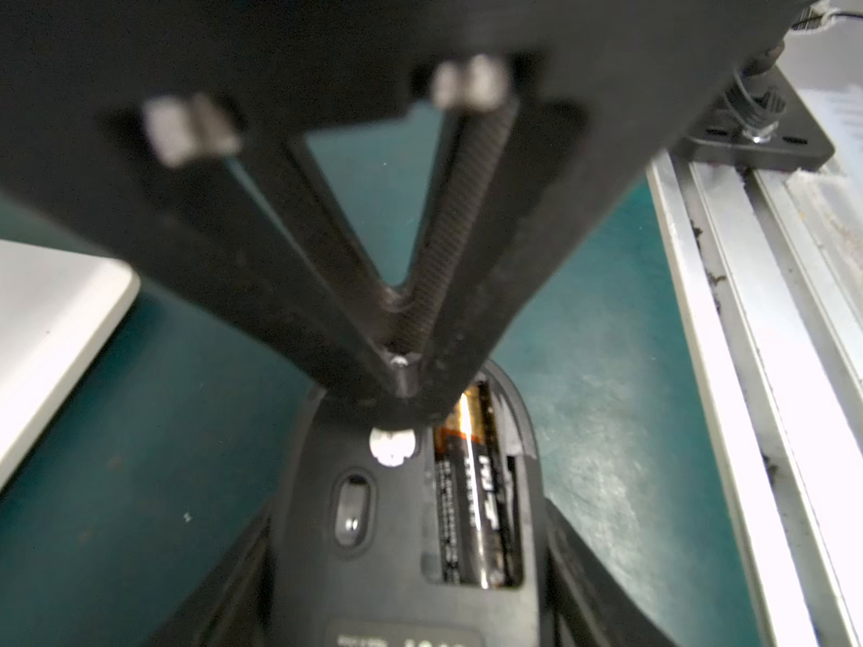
<question>From the camera, how far is the silver laptop near 10,313?
A. 0.043 meters
B. 0.025 meters
C. 0.124 meters
D. 0.073 meters</question>
<answer>C. 0.124 meters</answer>
<question>For a straight-on approach to the silver laptop near 10,313, what lateral and vertical repositioning does the gripper need first?
A. 0.137 meters right, then 0.032 meters down
B. 0.137 meters left, then 0.032 meters up
C. 0.137 meters right, then 0.032 meters up
D. 0.137 meters left, then 0.032 meters down</question>
<answer>B. 0.137 meters left, then 0.032 meters up</answer>
